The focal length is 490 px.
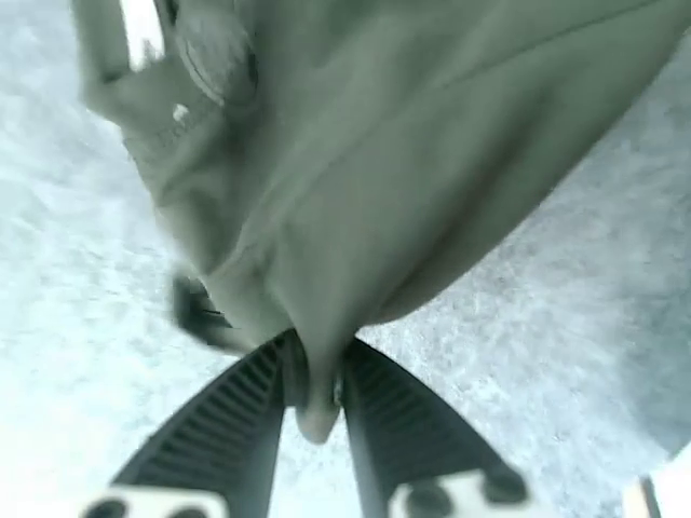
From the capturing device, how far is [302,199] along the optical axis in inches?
5.96

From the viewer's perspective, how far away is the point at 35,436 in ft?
0.953

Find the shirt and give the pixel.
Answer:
(356,183)

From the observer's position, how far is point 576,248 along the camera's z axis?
198mm

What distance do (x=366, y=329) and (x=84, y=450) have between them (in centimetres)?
19.0

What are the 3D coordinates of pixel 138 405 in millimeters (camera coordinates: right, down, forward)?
(-112, 79, 267)

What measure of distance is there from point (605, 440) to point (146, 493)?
0.689ft

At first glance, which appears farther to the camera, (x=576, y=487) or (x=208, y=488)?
(x=576, y=487)

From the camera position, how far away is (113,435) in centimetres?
27.7

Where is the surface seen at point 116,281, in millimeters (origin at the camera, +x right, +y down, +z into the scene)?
(-114, 10, 245)

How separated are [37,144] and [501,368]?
23.9 centimetres

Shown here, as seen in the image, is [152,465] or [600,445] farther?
[600,445]

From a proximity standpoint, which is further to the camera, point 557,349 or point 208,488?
point 557,349

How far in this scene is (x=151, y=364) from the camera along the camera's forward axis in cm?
25.7

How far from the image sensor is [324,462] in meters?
0.254

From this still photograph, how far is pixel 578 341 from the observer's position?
0.685 ft

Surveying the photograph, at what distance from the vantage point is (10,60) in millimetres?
221
